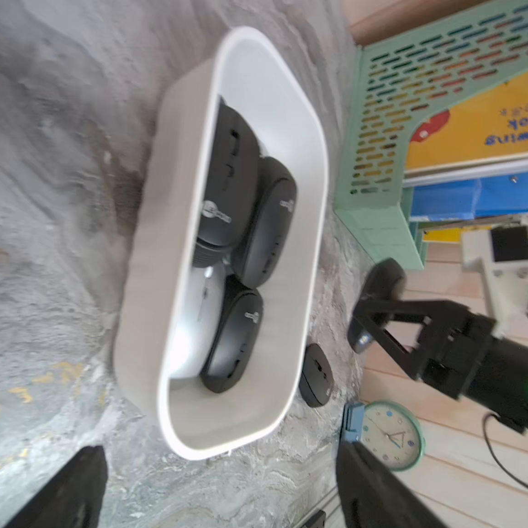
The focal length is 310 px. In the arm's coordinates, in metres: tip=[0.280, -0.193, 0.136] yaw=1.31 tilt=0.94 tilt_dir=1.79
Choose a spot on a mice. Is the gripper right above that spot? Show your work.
Mice: pixel (257, 252)
Going straight down, the gripper lands at: (53, 364)
Offset right in the picture ≈ 0.130 m
Offset up in the picture ≈ 0.057 m
Picture right, in the arm's axes = (cos(yaw), sin(yaw)) = (cos(1.31), sin(1.31)) = (0.258, 0.966)
Picture up, in the arm's axes = (-sin(yaw), cos(yaw)) = (-0.966, 0.258)
Move = offset right · picture right + offset up · picture up = 0.130 · (0.258, 0.966) + 0.057 · (-0.966, 0.258) = (-0.022, 0.140) m
New position = tip + move = (0.280, -0.193) + (-0.022, 0.140) = (0.258, -0.053) m
Length of the move = √((-0.022)² + 0.140²) = 0.142 m
Lined up (within 0.02 m)? 0.142 ≥ 0.02, so no
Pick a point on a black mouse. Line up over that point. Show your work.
Black mouse: pixel (315, 381)
Going straight down, the gripper lands at: (53, 364)
Offset right in the picture ≈ 0.312 m
Offset up in the picture ≈ -0.102 m
Picture right, in the arm's axes = (cos(yaw), sin(yaw)) = (cos(1.31), sin(1.31)) = (0.258, 0.966)
Picture up, in the arm's axes = (-sin(yaw), cos(yaw)) = (-0.966, 0.258)
Move = offset right · picture right + offset up · picture up = 0.312 · (0.258, 0.966) + (-0.102) · (-0.966, 0.258) = (0.179, 0.275) m
New position = tip + move = (0.280, -0.193) + (0.179, 0.275) = (0.459, 0.082) m
Length of the move = √(0.179² + 0.275²) = 0.328 m
Lined up already (within 0.02 m)? 0.328 ≥ 0.02, so no
